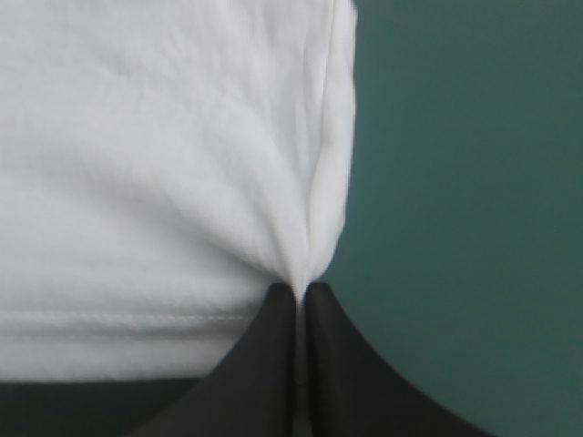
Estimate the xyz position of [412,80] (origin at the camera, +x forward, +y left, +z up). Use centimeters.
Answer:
(20.0, -5.4, 5.2)

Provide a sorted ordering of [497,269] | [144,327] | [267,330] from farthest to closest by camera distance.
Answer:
[497,269] > [144,327] > [267,330]

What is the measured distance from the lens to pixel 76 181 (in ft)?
0.500

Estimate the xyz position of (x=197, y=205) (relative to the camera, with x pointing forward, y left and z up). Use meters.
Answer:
(0.152, 0.031, -0.003)

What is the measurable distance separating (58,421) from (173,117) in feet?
0.343

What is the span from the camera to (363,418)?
2.46 inches

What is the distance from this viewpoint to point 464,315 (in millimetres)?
174

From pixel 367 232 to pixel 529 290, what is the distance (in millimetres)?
68

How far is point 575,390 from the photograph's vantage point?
0.171 m

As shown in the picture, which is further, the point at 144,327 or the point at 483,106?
the point at 483,106

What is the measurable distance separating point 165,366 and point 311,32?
0.135m

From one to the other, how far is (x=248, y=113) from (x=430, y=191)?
0.081 meters

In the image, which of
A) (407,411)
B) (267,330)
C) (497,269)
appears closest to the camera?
(407,411)

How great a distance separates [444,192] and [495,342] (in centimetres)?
6.1

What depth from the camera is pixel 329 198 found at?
16.6cm

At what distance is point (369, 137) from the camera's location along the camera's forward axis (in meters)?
0.190

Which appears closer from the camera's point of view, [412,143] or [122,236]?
[122,236]

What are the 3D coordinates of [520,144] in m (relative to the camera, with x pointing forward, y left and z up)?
(0.198, -0.100, 0.023)

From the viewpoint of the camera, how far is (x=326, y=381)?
0.077 metres

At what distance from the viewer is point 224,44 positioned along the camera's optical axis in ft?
0.577

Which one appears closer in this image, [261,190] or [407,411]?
[407,411]

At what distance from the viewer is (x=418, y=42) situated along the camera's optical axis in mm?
206

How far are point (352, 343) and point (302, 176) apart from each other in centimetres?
8.6
